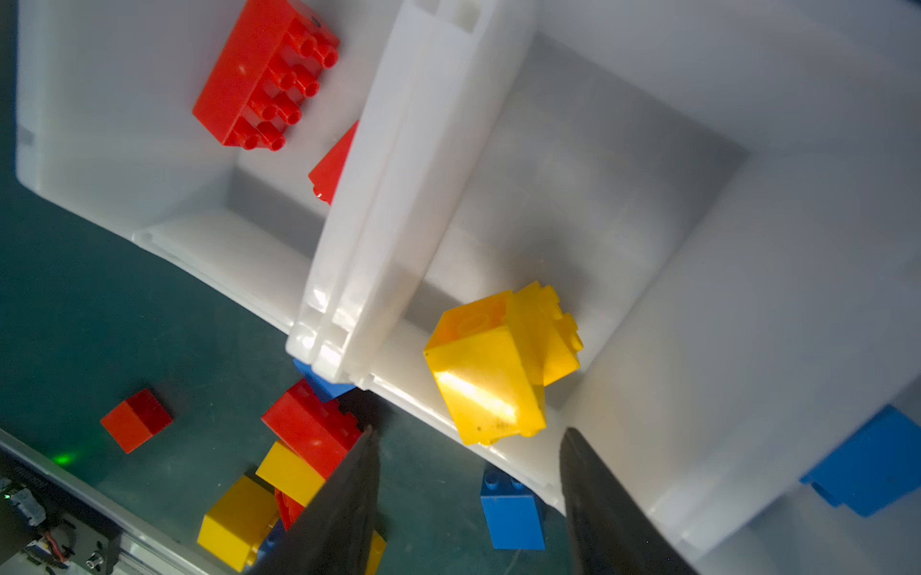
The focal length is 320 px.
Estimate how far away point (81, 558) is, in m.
0.307
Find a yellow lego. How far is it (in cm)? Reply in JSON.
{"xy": [503, 346], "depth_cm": 10.8}
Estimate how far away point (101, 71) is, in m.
0.105
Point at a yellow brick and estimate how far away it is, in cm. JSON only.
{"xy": [283, 470], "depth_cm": 19.5}
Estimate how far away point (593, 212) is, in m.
0.151
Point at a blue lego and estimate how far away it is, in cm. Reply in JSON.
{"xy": [513, 508], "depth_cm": 19.0}
